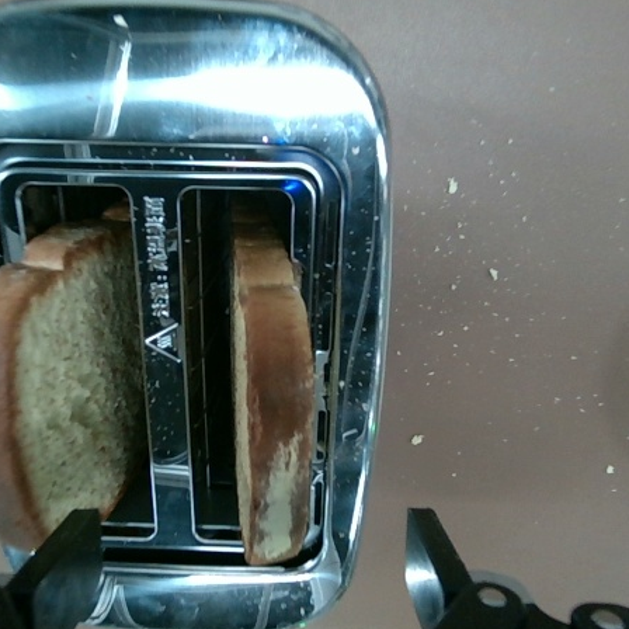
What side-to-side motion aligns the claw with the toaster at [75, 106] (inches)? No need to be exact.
2 inches left
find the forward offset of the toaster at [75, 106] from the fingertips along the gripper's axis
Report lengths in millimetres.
8 millimetres
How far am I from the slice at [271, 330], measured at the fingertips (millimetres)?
61 millimetres
